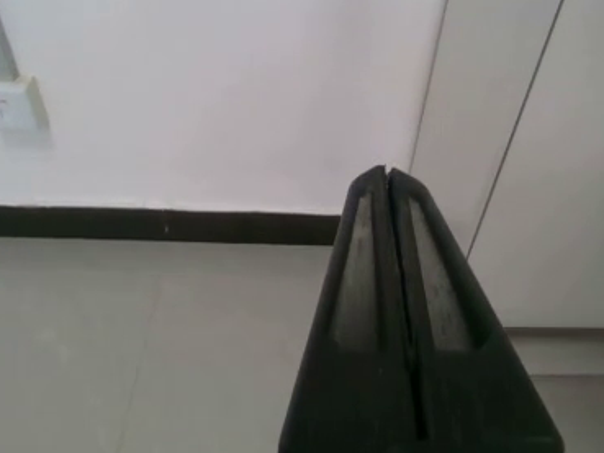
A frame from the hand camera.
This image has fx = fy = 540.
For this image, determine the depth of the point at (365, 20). About 24.3 inches.
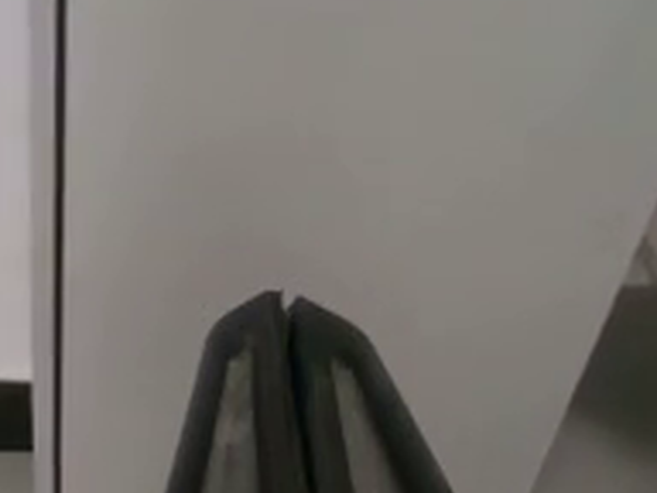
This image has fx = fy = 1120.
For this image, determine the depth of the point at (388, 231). About 16.5 inches.
